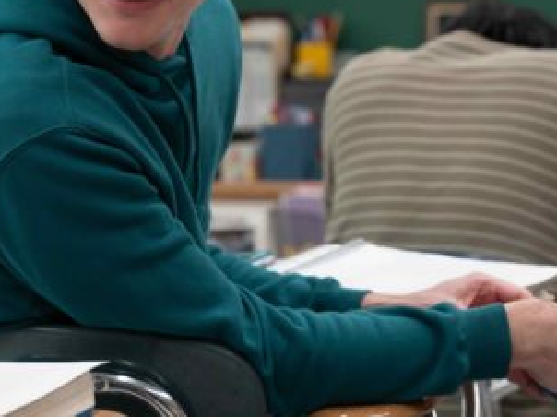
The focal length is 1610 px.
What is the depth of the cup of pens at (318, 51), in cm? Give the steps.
Edge pixels: (322, 15), (311, 80)
True size ≈ 23.3 cm
Size in the image = √((322 - 311)² + (80 - 15)²) = 66 px
Depth = focal length × true size / size in the image = 1610 × 23.3 / 66 = 568.4 cm
